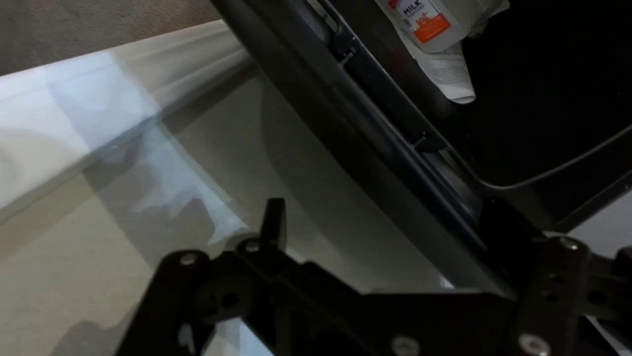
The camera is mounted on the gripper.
How far into the scene is the point at (x=107, y=148), counting from the camera? 20.3 cm
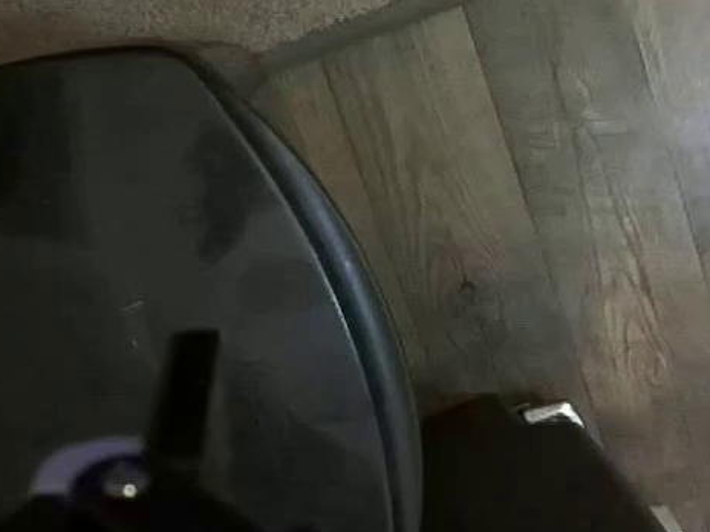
How far into the scene is the point at (x=150, y=384), counting from the camera? 59.0 cm
